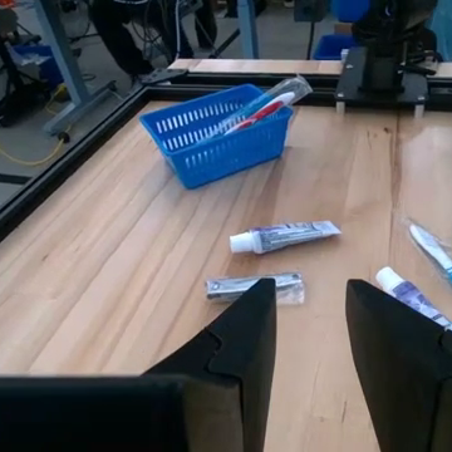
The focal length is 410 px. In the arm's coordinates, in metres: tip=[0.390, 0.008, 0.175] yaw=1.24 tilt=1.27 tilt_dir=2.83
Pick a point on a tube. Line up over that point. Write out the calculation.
Tube: pixel (285, 235)
Going straight down, the gripper lands: below the picture
Error right in the picture ≈ -0.010 m
Error up in the picture ≈ 0.217 m
Picture right, in the arm's axes = (cos(yaw), sin(yaw)) = (cos(1.24), sin(1.24)) = (0.325, 0.946)
Picture up, in the arm's axes = (-sin(yaw), cos(yaw)) = (-0.946, 0.325)
Move = error right × picture right + error up × picture up = -0.010 × (0.325, 0.946) + 0.217 × (-0.946, 0.325) = (-0.209, 0.061) m
Target = tip + move = (0.390, 0.008) + (-0.209, 0.061) = (0.181, 0.069) m
Distance to move = √((-0.209)² + 0.061²) = 0.218 m
Lined up already (within 0.02 m)? 0.218 ≥ 0.02, so no
